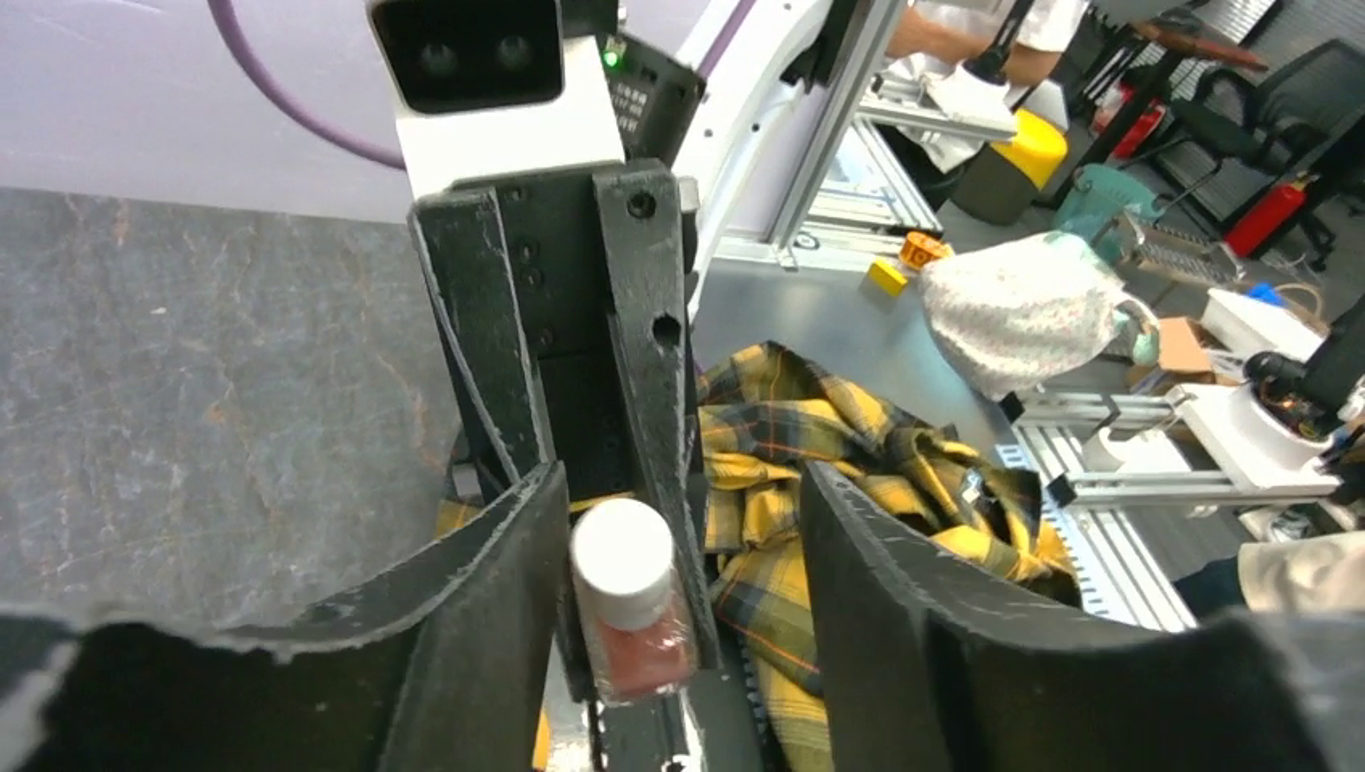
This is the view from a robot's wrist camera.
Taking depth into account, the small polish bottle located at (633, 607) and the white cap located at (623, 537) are 0.015 meters apart.
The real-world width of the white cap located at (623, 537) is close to 0.016 meters.
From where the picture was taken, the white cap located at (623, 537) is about 0.111 meters away.
